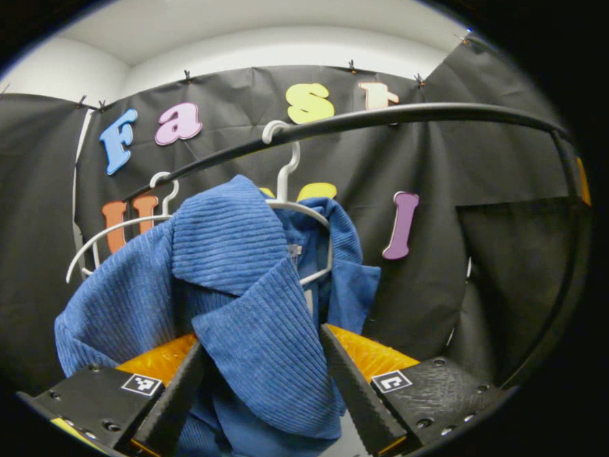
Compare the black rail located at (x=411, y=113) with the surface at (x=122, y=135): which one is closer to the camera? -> the black rail located at (x=411, y=113)
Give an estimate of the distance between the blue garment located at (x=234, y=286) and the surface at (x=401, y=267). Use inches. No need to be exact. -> approx. 30 inches
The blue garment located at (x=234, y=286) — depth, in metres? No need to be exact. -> approx. 0.10 metres
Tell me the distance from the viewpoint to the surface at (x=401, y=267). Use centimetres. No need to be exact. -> approx. 75 centimetres
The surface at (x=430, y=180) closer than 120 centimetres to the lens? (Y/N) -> Y
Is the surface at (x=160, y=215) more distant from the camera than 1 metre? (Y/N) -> N
